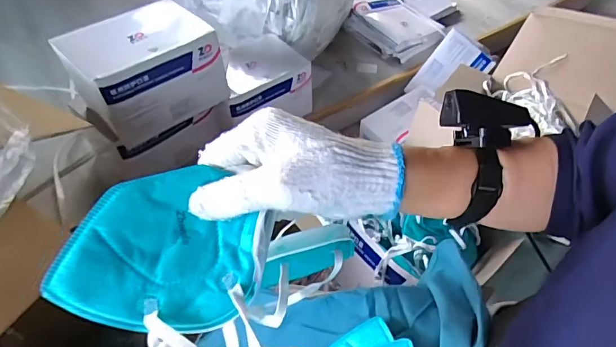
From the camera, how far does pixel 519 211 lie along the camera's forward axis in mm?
359

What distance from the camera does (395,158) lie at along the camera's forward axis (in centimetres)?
30.7

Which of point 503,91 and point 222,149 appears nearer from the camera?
point 222,149

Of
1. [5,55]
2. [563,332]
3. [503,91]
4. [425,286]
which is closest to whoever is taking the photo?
[563,332]

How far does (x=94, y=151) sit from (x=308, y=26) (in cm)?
61.9

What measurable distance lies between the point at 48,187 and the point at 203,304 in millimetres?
957

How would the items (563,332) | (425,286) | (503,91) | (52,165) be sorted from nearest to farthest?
(563,332) < (425,286) < (503,91) < (52,165)

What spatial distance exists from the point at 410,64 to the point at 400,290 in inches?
40.29

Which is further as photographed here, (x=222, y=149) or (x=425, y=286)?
(x=425, y=286)

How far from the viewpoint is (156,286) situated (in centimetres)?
28.7

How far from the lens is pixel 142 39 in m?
0.92

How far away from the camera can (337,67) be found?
4.483 ft

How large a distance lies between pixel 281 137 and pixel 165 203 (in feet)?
0.28

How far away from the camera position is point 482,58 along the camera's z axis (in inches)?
48.80

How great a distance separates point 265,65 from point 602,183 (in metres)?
0.96

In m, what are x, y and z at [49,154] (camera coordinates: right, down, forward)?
(-0.566, -0.045, 1.083)

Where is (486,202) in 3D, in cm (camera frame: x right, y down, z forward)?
(14.5, 2.3, 33.8)

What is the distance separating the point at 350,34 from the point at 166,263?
1.26m

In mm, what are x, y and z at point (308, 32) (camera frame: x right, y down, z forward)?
(8, -388, 1206)

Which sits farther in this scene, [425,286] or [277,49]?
[277,49]

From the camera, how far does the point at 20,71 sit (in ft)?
4.85

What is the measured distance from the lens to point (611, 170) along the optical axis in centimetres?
29.5

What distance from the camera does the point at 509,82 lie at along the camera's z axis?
83.8 cm
